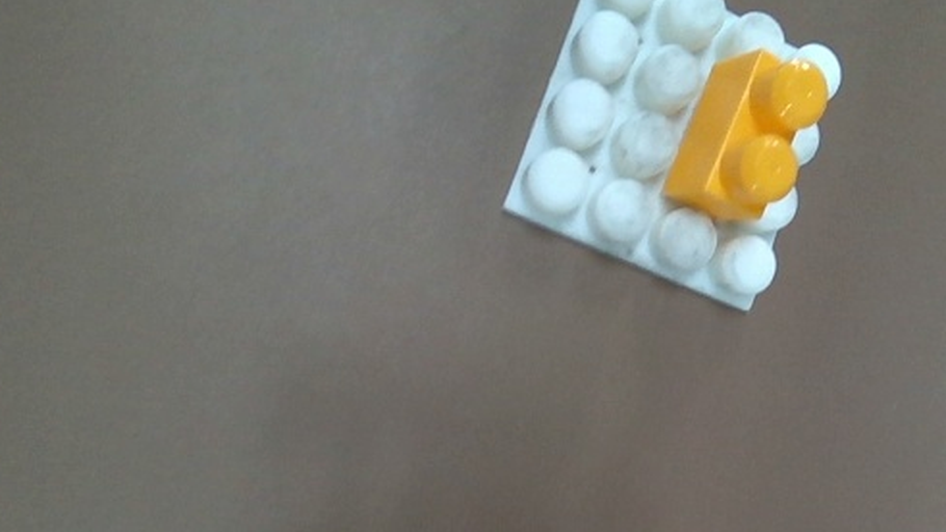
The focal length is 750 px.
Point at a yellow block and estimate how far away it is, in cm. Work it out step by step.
Pixel: (735, 164)
Endpoints: (716, 216), (779, 60)
Size in the image = sqrt((779 - 716)^2 + (216 - 60)^2) = 168 px
Physical size: about 6.6 cm
Depth = focal length * physical size / size in the image = 750 * 6.6 / 168 = 29.5 cm
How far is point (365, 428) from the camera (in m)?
0.322
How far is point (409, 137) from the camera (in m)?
0.321
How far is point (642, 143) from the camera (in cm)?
32.7
